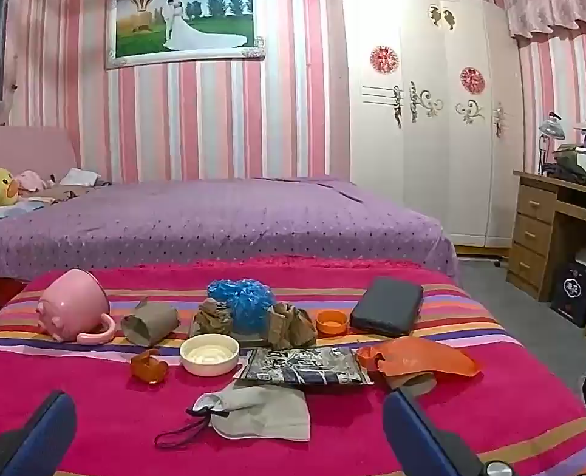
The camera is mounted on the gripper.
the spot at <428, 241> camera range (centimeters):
122
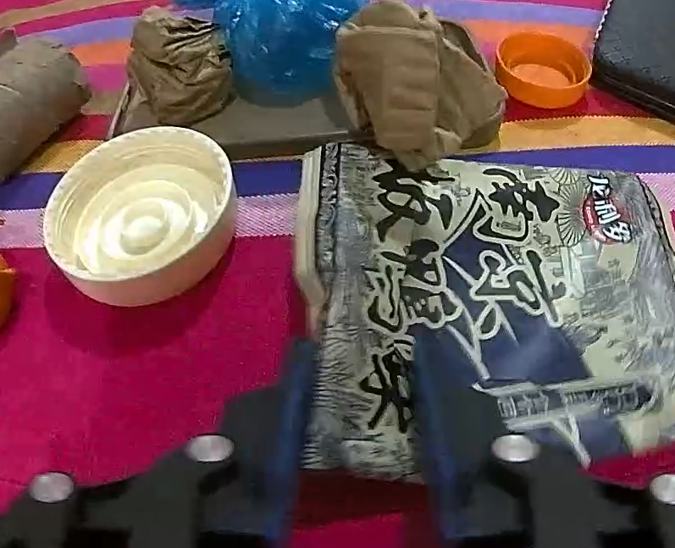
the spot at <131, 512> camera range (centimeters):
7
